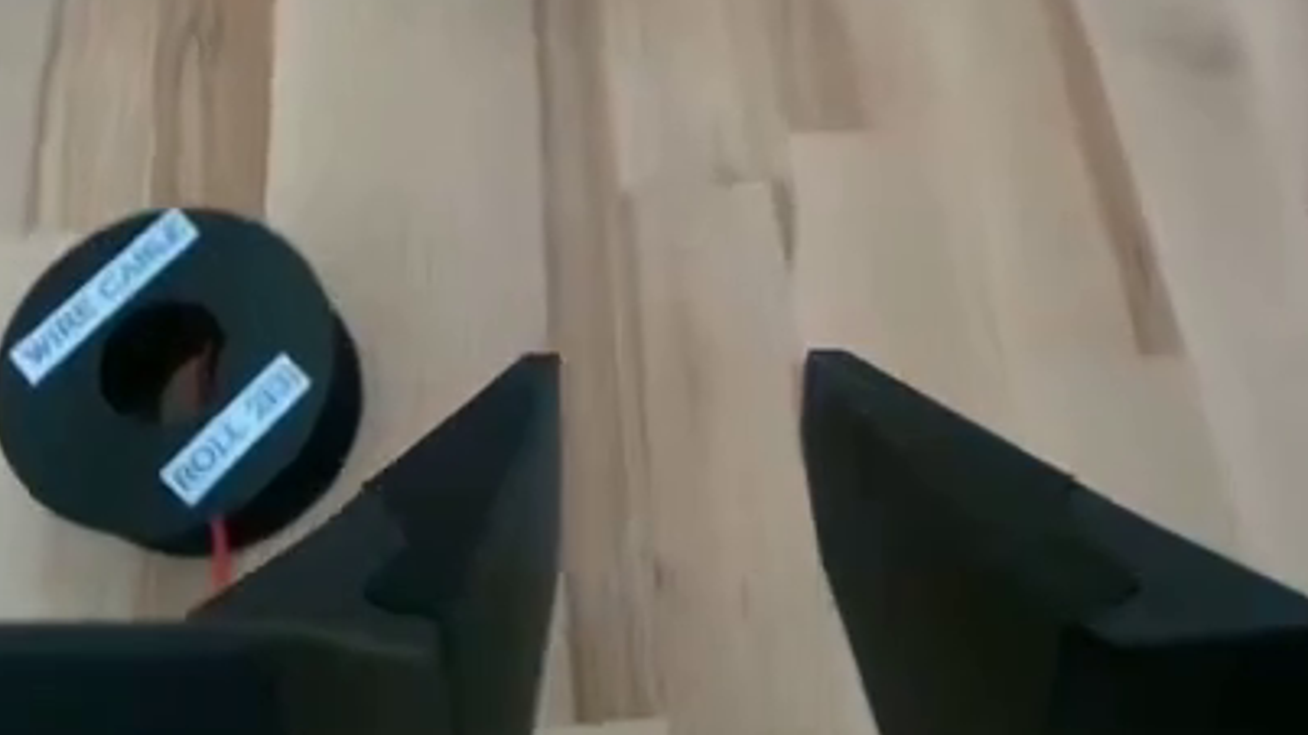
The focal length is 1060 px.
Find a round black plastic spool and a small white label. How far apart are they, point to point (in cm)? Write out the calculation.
Round black plastic spool: at (141, 352), depth ≈ 21.8 cm
Small white label: at (164, 239), depth ≈ 22.2 cm
Offset in the image plane ≈ 2.4 cm
Depth offset = 22.2 - 21.8 = 0.4 cm
Total distance = √(offset in the image plane² + depth offset²) = √(2.4² + 0.4²) = 2.4 cm
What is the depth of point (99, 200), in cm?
26.2
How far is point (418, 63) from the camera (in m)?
0.28
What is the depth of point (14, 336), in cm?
21.3
